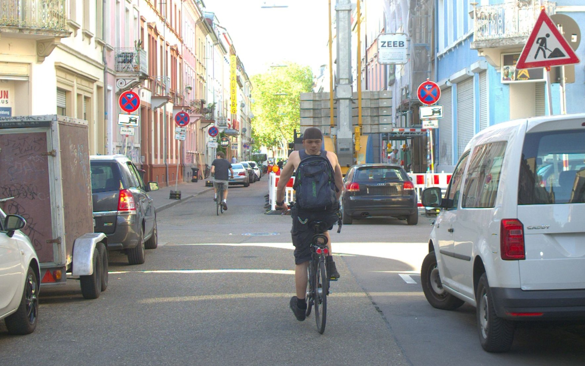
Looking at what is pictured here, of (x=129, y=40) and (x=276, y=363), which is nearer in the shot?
(x=276, y=363)

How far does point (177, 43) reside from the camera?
61167 mm

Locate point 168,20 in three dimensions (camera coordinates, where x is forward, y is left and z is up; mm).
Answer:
(56900, 6220, 8112)

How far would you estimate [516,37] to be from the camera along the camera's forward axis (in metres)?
28.4

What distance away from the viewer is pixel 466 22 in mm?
36810

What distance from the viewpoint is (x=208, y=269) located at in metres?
15.4

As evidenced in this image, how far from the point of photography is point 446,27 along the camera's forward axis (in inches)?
1620

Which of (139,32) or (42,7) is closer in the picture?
(42,7)

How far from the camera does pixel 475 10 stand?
115ft

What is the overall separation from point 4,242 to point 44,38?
21.6 metres

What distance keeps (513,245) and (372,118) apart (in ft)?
101

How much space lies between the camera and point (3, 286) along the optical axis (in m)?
8.84

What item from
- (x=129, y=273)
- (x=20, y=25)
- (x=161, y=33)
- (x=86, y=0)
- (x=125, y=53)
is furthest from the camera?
(x=161, y=33)

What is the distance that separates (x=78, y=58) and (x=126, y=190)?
18012 millimetres

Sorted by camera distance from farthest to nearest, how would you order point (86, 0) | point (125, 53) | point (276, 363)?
point (125, 53)
point (86, 0)
point (276, 363)

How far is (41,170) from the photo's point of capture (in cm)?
1162

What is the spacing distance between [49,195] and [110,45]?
92.2 ft

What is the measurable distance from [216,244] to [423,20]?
23.0m

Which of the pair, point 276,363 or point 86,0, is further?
point 86,0

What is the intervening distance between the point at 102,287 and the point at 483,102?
22.5m

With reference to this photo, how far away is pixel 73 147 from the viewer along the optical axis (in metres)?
12.0

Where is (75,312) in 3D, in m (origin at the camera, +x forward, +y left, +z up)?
(11.37, 2.18, -1.29)

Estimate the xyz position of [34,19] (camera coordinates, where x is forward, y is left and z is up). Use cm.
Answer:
(2956, 673, 425)
